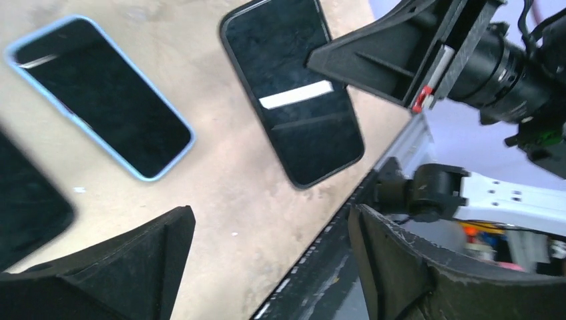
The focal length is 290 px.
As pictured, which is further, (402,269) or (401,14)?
(401,14)

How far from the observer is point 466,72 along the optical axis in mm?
211

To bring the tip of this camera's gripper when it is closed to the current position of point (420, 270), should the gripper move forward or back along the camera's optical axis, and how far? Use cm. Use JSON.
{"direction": "back", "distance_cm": 7.4}

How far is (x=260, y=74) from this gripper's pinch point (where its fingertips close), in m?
0.104

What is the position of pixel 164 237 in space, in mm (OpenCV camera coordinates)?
(-48, 29, 111)

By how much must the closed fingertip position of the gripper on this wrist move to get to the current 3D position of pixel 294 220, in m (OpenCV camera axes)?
(0.017, 0.057, 0.263)

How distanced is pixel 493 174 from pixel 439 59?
626 mm

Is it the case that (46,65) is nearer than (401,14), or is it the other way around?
(401,14)

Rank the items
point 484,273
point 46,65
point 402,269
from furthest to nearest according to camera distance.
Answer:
point 46,65 > point 402,269 > point 484,273

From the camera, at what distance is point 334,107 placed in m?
0.225

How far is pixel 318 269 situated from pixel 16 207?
0.353 m

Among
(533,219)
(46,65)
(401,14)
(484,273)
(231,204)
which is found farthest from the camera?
(533,219)

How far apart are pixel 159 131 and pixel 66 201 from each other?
0.323 feet

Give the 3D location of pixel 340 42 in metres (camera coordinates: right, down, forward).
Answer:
(0.038, -0.085, 0.203)

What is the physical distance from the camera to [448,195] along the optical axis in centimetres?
42.2

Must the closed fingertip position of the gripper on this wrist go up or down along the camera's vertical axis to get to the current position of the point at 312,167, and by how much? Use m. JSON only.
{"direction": "up", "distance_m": 0.021}

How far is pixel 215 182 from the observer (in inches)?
13.19

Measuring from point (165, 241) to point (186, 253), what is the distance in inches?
1.09

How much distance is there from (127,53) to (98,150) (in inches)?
4.00

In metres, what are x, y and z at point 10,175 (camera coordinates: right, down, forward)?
(-0.206, 0.010, 0.211)

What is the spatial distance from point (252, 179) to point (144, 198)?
5.15 inches

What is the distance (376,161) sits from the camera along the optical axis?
56.9 centimetres

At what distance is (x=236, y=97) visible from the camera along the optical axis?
36.4 cm

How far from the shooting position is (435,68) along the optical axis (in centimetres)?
19.9

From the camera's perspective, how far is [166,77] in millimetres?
306

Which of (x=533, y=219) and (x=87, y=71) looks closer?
(x=87, y=71)

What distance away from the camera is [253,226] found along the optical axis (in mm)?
364
